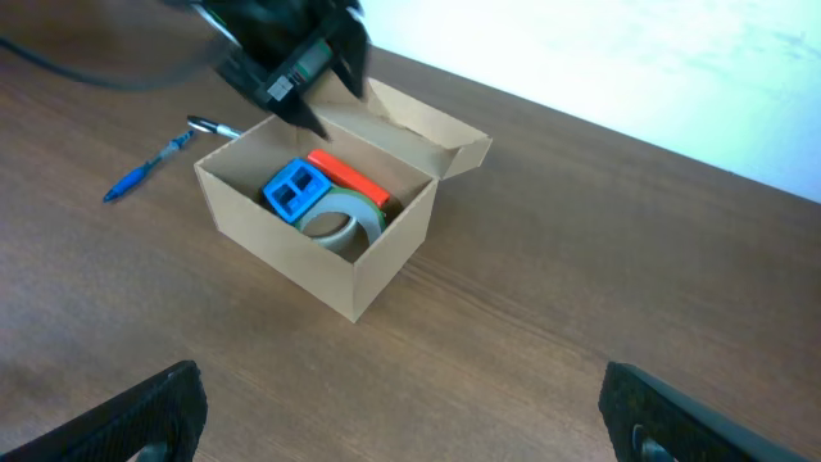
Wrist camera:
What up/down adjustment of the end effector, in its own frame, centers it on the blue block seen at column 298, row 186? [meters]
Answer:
Down: 0.059 m
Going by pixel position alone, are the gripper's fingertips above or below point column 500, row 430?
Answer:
Above
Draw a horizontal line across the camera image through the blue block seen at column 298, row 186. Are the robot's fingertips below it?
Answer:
Yes
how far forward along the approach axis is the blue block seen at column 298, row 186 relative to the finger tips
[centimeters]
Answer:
Approx. 31.3 cm
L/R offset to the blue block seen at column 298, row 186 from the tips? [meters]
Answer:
Left: 0.108 m
